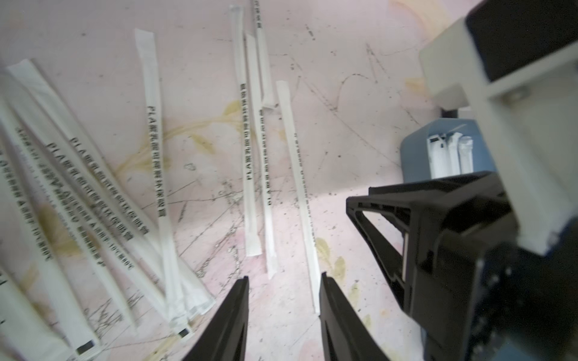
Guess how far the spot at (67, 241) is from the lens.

157 mm.

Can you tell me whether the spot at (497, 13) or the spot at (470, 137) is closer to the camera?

The spot at (497, 13).

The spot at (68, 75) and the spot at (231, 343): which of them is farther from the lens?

The spot at (68, 75).

